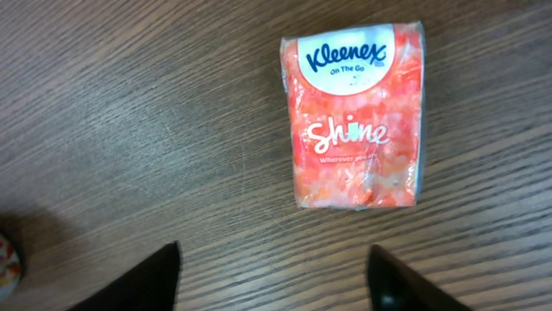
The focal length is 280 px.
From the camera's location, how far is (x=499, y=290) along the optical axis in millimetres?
143

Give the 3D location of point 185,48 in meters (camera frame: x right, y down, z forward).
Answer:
(-0.046, -0.056, 0.146)

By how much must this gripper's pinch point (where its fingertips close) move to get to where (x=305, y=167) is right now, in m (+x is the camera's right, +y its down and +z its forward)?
(0.014, -0.030, 0.026)

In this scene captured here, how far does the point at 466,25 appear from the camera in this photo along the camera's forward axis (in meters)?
0.12

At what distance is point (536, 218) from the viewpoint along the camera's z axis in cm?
13.2

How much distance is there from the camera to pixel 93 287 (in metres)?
0.20

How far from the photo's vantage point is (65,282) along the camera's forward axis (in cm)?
20.2

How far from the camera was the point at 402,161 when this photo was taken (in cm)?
11.3

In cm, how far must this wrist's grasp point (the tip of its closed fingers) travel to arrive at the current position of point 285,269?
7.7

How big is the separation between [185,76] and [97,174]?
0.09m

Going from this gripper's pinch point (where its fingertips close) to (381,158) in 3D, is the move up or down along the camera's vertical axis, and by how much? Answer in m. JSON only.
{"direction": "up", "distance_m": 0.033}

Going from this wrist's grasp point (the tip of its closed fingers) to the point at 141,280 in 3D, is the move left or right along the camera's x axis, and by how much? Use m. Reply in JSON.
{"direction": "left", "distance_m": 0.032}

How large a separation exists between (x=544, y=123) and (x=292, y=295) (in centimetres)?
15.3

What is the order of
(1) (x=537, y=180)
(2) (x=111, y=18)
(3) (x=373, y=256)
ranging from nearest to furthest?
(3) (x=373, y=256)
(1) (x=537, y=180)
(2) (x=111, y=18)

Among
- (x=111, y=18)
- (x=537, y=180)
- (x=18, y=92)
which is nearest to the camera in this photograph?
(x=537, y=180)

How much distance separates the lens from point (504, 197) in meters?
0.13

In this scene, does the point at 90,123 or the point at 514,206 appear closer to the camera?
the point at 514,206

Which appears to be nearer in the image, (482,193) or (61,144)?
(482,193)

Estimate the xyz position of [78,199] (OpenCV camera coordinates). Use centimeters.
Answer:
(-12.8, 3.0, 18.2)

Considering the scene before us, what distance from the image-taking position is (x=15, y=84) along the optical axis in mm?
172

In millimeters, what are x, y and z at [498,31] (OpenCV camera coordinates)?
(97, -53, 119)

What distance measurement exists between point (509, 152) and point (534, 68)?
3.7 centimetres

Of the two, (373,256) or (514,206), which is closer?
(373,256)

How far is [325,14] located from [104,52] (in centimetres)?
12.2

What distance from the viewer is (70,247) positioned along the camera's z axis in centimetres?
19.3

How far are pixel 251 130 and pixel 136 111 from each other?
69mm

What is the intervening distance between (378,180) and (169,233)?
0.13 meters
